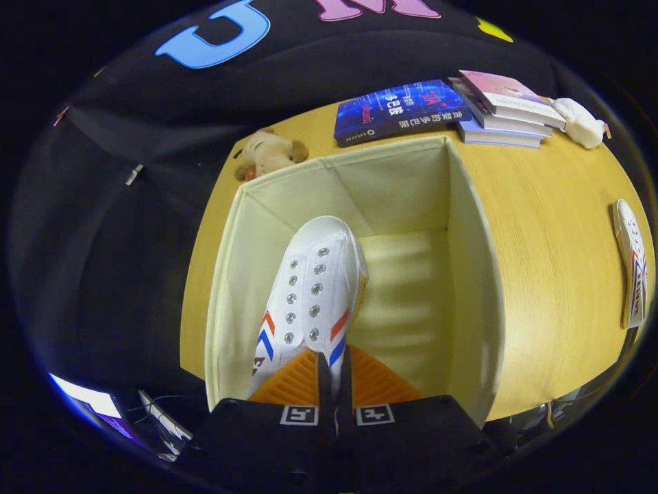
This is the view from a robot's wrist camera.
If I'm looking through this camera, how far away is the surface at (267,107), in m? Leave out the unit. 0.596
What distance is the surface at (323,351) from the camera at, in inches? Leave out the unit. 4.8
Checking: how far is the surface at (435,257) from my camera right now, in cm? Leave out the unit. 26.3
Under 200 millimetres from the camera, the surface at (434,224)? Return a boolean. false
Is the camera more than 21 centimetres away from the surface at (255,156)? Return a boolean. true
